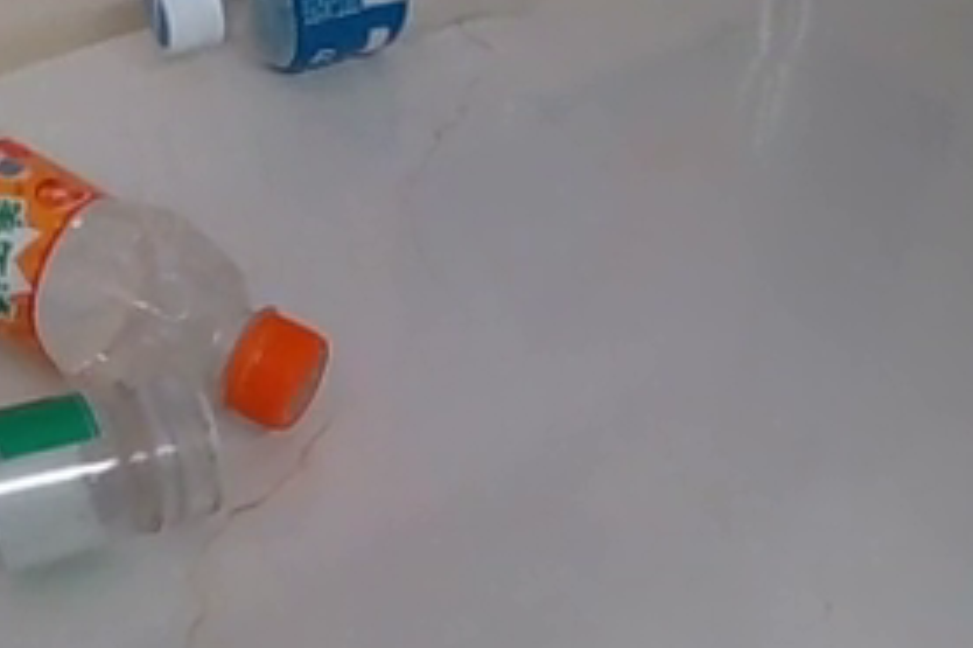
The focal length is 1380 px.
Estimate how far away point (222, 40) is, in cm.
50.9
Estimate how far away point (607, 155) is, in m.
0.51
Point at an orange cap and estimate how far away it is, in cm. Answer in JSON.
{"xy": [274, 369], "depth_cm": 37.5}
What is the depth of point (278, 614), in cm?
36.1
